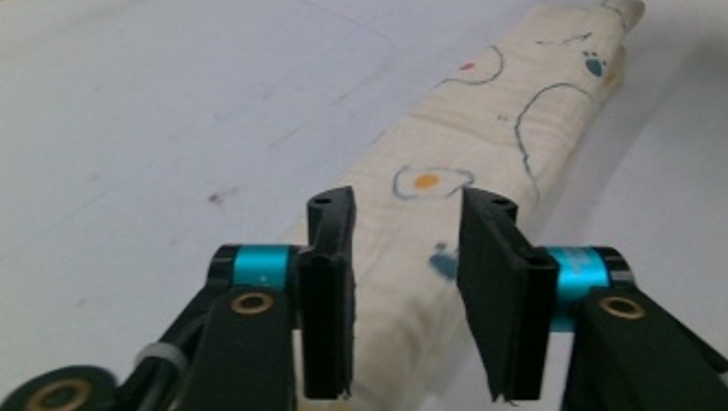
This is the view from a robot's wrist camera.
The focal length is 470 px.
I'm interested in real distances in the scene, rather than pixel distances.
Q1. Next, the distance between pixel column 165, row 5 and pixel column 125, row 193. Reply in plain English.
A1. Approximately 18.4 cm.

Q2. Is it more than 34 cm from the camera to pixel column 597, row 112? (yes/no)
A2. No

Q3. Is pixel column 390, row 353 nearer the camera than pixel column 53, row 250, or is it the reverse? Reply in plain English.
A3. Pixel column 390, row 353, it seems.

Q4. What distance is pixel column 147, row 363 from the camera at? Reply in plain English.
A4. 6.2 cm from the camera.

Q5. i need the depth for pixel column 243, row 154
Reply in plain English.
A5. Roughly 22.9 cm from the viewpoint.

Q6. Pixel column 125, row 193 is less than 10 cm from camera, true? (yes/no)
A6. No

